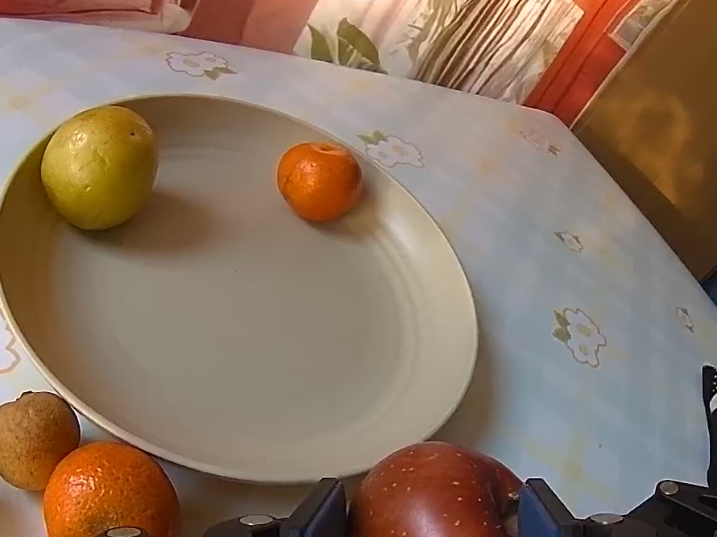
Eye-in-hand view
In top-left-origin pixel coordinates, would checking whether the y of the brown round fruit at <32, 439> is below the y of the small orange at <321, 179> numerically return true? No
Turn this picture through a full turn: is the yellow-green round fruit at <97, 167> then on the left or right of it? Left
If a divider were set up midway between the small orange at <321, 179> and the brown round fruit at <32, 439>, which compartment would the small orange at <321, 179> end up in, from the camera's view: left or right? Right
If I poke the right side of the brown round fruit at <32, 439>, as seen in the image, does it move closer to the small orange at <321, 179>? No
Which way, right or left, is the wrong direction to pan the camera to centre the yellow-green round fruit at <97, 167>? Right
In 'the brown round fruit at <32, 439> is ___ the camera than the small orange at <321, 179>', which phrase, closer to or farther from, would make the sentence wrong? Farther from
